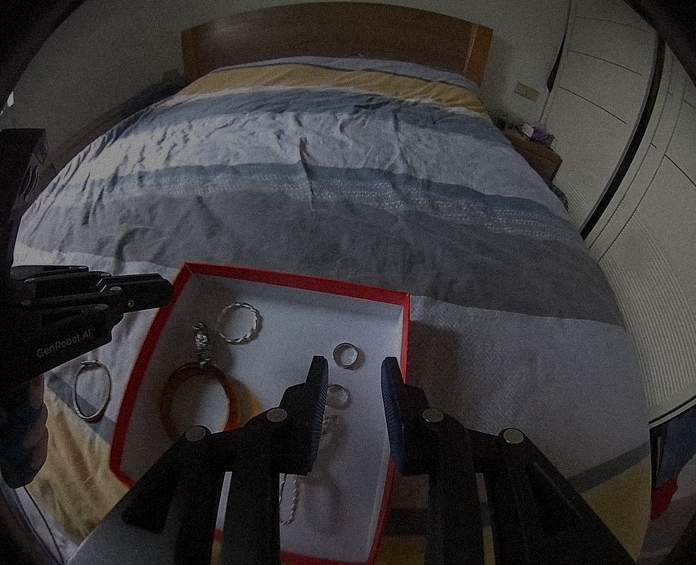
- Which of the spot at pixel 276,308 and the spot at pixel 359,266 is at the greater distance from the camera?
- The spot at pixel 359,266.
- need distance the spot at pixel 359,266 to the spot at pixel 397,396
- 193 millimetres.
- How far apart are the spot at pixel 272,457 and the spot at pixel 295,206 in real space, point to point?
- 316 millimetres.
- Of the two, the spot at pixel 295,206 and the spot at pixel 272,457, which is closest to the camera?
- The spot at pixel 272,457.
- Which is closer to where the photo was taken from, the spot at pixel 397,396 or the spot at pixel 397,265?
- The spot at pixel 397,396.
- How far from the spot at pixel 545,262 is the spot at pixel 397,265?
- 229 millimetres.
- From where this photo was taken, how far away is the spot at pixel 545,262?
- 307 millimetres.
